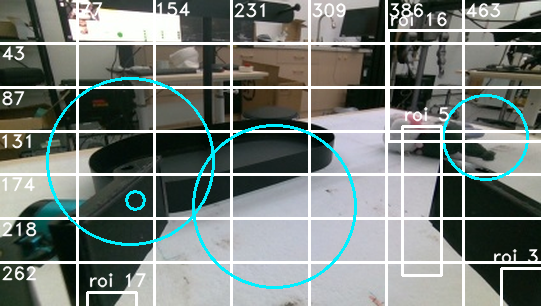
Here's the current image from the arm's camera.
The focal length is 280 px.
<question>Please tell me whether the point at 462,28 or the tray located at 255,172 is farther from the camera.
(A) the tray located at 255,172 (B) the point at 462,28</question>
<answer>B</answer>
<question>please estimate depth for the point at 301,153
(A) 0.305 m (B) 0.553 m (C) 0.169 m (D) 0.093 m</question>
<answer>A</answer>
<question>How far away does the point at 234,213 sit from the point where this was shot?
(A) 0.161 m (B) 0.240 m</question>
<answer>B</answer>
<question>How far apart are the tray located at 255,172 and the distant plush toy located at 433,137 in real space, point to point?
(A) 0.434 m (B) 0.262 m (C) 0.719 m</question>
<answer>B</answer>
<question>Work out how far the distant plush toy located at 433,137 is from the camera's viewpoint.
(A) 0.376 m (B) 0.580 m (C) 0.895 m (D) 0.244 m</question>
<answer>A</answer>
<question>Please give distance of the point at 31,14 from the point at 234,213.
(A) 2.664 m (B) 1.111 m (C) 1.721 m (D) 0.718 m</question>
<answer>A</answer>
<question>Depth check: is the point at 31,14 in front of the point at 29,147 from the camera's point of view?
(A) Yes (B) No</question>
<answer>B</answer>
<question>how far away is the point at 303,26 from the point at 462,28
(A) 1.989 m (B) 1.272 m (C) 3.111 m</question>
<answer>C</answer>
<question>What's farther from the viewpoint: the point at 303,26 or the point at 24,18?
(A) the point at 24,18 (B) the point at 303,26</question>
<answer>B</answer>
